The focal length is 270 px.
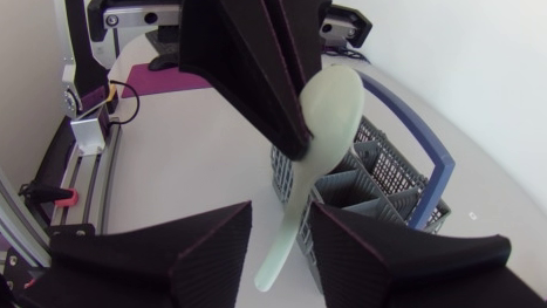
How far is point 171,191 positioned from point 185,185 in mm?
26

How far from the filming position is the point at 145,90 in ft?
2.157

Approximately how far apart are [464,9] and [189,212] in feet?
2.819

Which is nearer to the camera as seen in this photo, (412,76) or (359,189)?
(359,189)

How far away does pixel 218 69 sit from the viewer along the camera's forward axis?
117 millimetres

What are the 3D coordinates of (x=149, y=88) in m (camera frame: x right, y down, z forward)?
(-0.347, -0.177, 0.668)

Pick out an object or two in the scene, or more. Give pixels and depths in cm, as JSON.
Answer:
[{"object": "pale spoon", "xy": [316, 141], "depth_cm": 9.0}]

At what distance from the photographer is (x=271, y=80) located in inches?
3.58

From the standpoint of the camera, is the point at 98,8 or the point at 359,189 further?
the point at 359,189

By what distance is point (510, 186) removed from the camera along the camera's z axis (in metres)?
0.467

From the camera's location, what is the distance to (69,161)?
0.376 metres

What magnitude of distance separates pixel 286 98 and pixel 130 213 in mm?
368

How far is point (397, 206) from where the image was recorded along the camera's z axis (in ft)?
0.984

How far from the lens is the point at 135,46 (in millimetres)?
972

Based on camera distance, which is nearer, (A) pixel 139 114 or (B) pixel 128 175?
(B) pixel 128 175

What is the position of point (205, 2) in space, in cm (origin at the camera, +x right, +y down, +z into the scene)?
(-3.1, -6.7, 10.2)

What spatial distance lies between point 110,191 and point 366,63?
993 millimetres

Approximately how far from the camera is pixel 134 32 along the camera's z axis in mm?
2328
